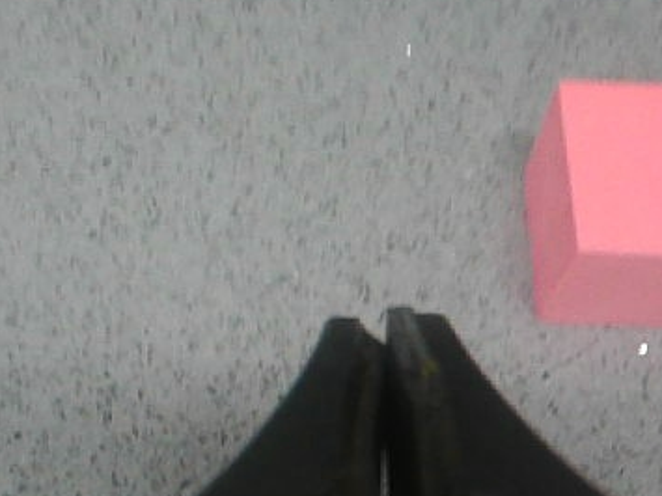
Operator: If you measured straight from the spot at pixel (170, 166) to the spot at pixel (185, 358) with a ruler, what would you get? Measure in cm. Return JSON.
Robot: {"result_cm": 7}
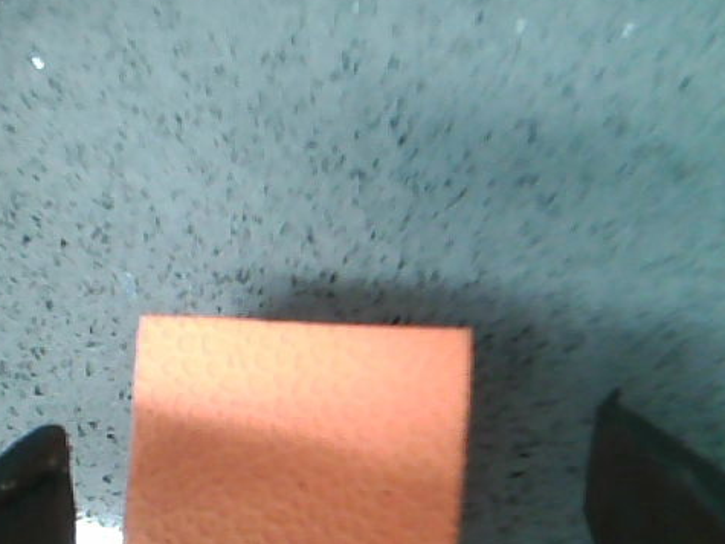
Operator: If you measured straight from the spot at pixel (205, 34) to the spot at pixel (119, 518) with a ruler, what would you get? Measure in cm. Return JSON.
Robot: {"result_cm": 13}
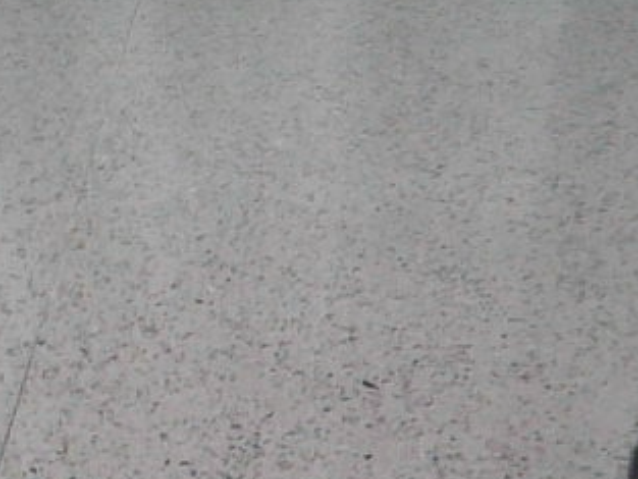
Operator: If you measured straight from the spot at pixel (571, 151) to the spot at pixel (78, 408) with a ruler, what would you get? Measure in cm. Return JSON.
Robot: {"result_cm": 27}
